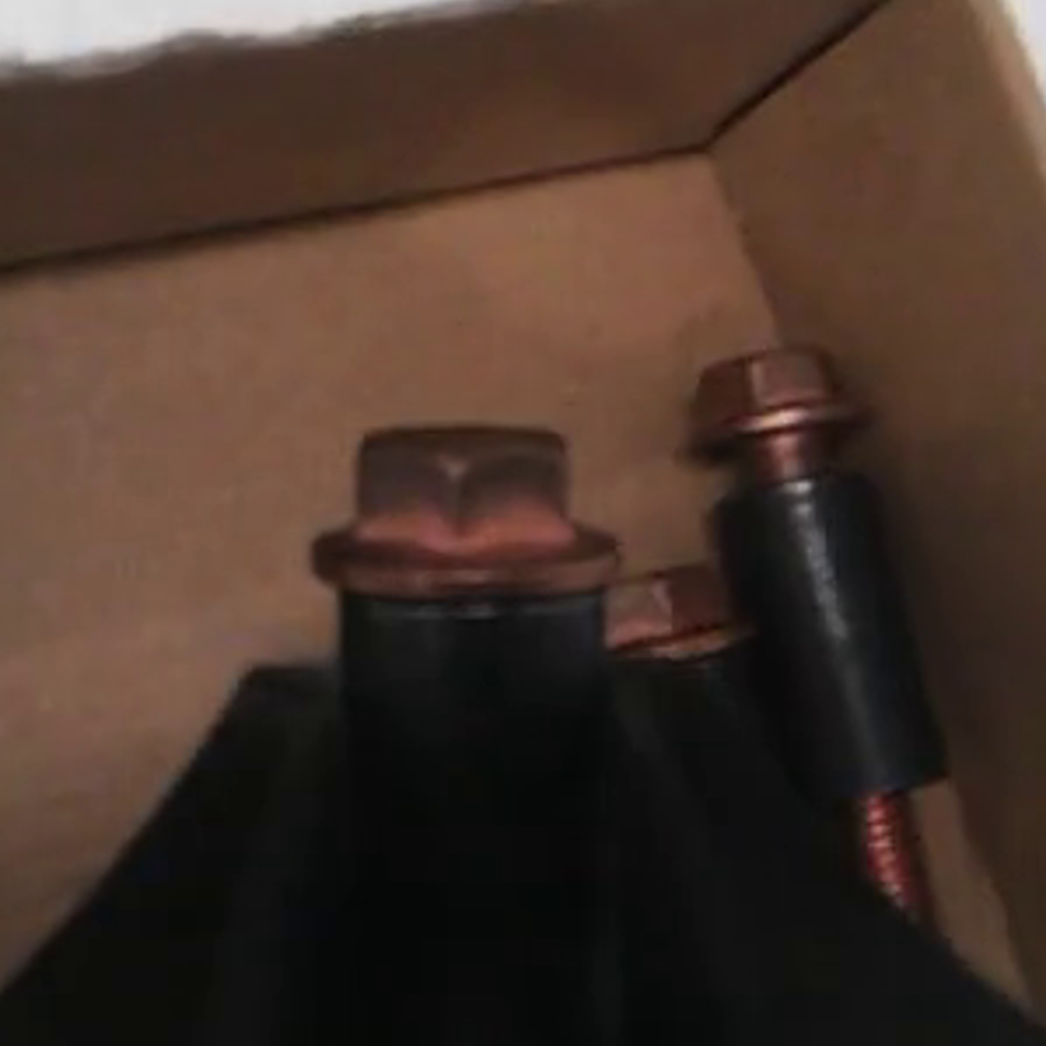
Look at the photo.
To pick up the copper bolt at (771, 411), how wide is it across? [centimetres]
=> 1.8
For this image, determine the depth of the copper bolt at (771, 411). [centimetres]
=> 18.7
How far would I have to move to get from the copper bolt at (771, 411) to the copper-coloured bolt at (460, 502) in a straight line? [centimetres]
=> 9.0
